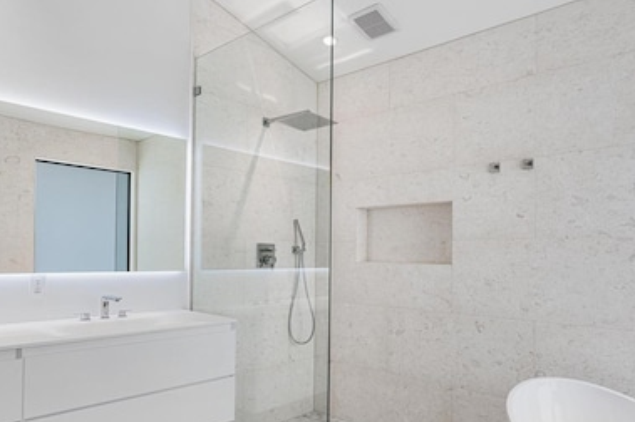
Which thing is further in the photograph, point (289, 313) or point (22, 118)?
point (289, 313)

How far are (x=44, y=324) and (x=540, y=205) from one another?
9.16 ft

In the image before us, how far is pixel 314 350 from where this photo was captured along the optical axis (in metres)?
2.44

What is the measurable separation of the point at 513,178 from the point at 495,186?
110 mm

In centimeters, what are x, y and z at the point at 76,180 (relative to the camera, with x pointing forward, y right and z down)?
(223, -126, -16)

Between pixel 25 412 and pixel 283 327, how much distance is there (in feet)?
4.44

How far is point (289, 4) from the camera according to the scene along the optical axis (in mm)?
2901

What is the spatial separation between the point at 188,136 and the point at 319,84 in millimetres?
886

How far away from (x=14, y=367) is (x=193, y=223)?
141 centimetres

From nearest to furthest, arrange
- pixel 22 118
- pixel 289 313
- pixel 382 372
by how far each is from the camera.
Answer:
pixel 22 118 < pixel 289 313 < pixel 382 372

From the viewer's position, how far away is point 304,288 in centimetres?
253

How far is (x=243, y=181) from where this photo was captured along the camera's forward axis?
2628mm

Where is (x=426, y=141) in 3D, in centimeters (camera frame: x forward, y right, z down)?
(331, 73, -46)

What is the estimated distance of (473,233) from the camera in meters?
3.05

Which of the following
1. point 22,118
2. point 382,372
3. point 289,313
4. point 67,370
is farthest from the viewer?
point 382,372

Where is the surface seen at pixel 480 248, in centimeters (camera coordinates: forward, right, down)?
(301, 101, 26)

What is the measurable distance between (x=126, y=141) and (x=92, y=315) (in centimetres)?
98

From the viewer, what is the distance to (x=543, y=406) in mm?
2315

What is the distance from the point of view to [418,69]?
3.40m

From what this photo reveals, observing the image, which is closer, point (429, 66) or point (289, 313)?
point (289, 313)

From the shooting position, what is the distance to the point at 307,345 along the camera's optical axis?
2.48 metres

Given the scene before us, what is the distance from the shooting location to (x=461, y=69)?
3222 mm

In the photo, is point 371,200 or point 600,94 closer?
point 600,94
